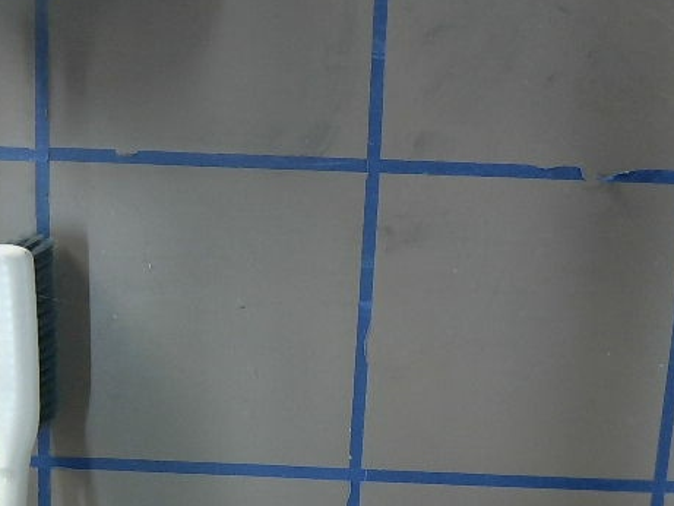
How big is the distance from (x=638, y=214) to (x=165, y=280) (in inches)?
14.00

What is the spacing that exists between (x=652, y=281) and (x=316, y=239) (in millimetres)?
255

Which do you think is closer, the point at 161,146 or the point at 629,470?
the point at 161,146

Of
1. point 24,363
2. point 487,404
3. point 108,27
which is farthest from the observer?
point 487,404

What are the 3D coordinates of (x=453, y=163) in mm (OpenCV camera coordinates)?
(86, -66, 505)

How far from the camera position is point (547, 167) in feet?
1.665

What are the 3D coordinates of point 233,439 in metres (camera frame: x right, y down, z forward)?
(-0.081, 0.146, 0.520)

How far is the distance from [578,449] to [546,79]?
282 millimetres

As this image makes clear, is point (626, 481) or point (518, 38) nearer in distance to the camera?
point (518, 38)

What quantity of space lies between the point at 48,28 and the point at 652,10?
432mm

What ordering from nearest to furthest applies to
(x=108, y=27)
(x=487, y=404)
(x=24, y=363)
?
(x=24, y=363), (x=108, y=27), (x=487, y=404)

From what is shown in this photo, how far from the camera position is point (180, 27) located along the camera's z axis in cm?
48.7

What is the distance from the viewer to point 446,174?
0.505 m

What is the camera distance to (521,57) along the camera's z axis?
0.499 meters

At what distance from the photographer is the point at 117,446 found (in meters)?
0.518

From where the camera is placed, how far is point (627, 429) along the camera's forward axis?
1.741 ft

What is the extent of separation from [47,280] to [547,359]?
1.256ft

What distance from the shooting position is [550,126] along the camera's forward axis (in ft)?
1.655

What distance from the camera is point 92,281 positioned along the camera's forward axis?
19.84 inches

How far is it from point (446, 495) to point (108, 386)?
27.8 centimetres

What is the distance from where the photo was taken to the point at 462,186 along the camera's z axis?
50.7 cm

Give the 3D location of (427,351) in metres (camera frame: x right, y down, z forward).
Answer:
(0.069, 0.076, 0.519)

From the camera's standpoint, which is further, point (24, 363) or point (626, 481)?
point (626, 481)
